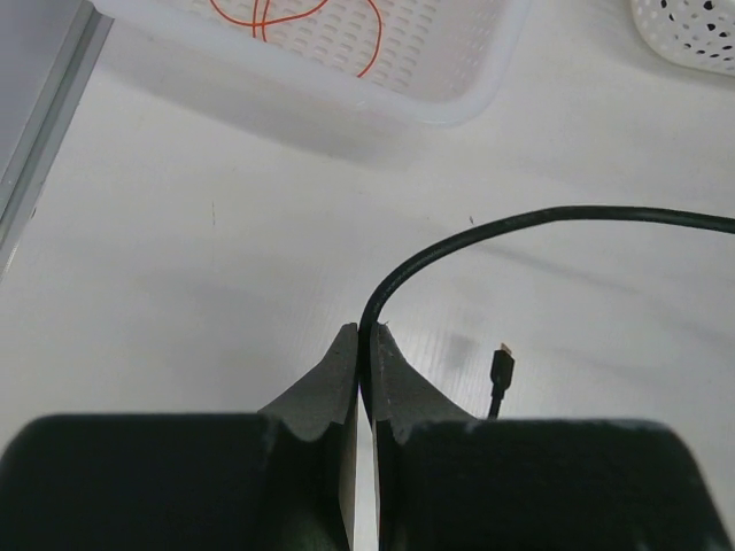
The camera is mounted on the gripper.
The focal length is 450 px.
Input: Estimate depth: pixel x=490, y=202.
[a] 0.33 meters
[b] 0.47 meters
Output: a
Input: i need the depth for pixel x=703, y=187
[a] 0.72 meters
[b] 0.35 meters
[c] 1.50 meters
[d] 3.10 meters
Output: b
Input: How far back from the lens is pixel x=298, y=92?
[a] 0.61 meters
[b] 0.33 meters
Output: b
Input: From where this photo was taken, how far away is pixel x=225, y=70?
[a] 0.49 meters
[b] 0.33 meters
Output: b
Input: I need to know if pixel x=355, y=39 is closer than 0.8 meters to the camera.
[a] Yes
[b] No
Output: a
Input: I'd like the distance from the camera to pixel x=456, y=41.
[a] 0.56 meters
[b] 0.31 meters
Output: b
Input: Depth estimate for pixel x=410, y=36, please.
[a] 0.96 meters
[b] 1.62 meters
[c] 0.34 meters
[d] 0.57 meters
Output: c
